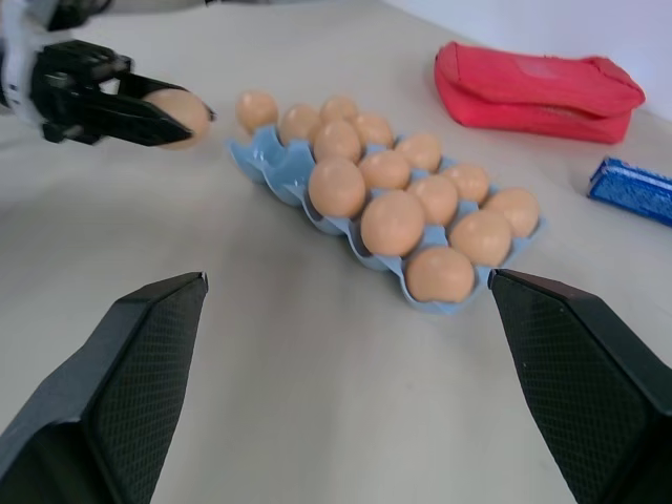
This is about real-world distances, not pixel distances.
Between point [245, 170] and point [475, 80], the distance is 29.7 cm.
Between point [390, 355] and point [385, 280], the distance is 6.3 cm.
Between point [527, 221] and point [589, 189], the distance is 15.8 cm.
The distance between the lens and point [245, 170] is 36.3 cm.
